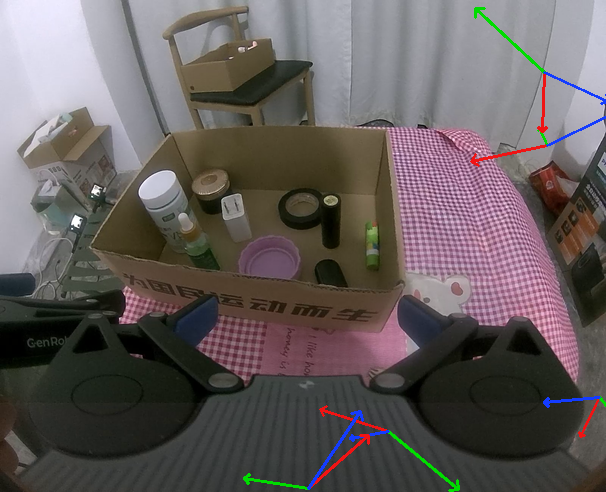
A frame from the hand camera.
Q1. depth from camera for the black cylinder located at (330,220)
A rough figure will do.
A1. 300 mm

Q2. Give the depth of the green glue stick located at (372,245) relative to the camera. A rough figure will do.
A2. 315 mm

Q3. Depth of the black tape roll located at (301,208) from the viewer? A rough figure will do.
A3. 365 mm

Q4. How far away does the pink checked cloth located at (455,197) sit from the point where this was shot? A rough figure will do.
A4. 372 mm

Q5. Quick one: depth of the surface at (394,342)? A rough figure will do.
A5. 252 mm

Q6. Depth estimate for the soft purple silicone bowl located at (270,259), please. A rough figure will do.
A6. 319 mm

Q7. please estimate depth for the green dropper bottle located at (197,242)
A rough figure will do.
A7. 285 mm

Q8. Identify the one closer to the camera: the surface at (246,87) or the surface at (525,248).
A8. The surface at (525,248)

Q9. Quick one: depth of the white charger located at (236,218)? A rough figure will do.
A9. 321 mm

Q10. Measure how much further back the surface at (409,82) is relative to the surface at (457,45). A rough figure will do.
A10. 234 mm

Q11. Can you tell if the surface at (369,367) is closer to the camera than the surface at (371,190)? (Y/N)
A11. Y

